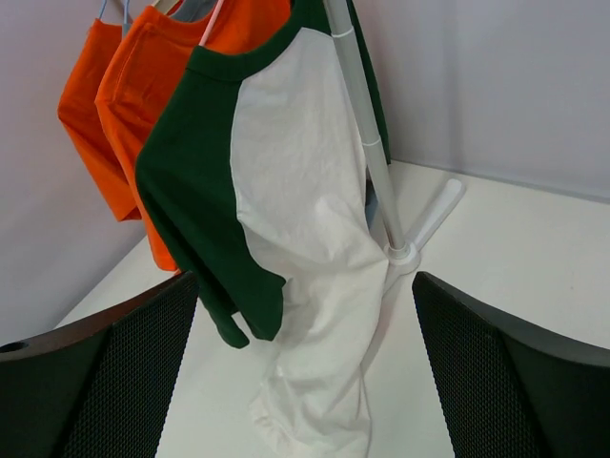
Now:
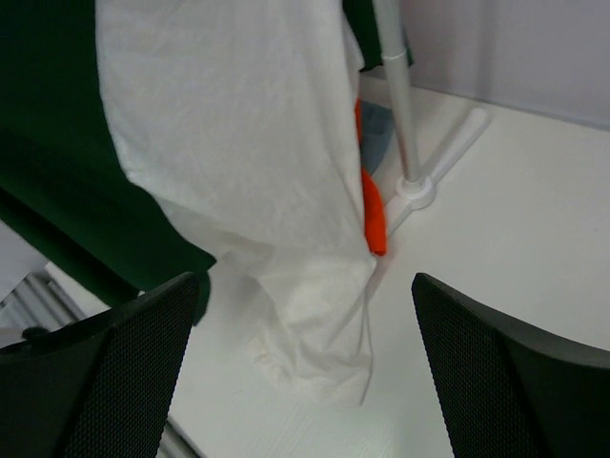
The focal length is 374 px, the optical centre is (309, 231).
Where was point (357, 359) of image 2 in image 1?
[357, 423]
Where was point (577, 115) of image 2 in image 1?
[541, 183]
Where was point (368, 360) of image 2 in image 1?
[366, 423]
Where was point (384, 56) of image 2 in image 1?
[363, 144]
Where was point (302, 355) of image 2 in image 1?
[302, 420]
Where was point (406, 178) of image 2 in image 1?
[392, 246]
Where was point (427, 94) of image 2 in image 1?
[407, 168]
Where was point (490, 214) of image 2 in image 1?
[472, 275]
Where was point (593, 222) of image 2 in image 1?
[566, 279]
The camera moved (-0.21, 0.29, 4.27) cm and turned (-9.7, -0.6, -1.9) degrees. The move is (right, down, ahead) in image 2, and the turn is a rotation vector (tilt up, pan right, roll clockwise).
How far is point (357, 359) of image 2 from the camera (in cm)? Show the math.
Match in image 1: (357, 423)
Lens distortion: small
With the camera's turn undone = (357, 423) rotated by (9.7, 0.6, 1.9) degrees = (353, 350)
Parallax in y = 350 - 359 = -9 px, too small to triangulate
Estimated depth: about 48.4 cm
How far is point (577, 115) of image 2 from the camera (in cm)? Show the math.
Match in image 1: (541, 183)
Lens distortion: small
With the camera's turn undone = (541, 183) rotated by (9.7, 0.6, 1.9) degrees = (557, 124)
Parallax in x = 557 - 577 = -20 px
Pixels from centre = 557 - 309 = 248 px
Depth = (focal length * move right - pixels from centre * move ahead) / parallax = (374 * (-0.21) - 248 * 4.27) / (-20) = (-78.54 - 1058.96) / (-20) = -1137.5 / (-20) = 56.9 cm
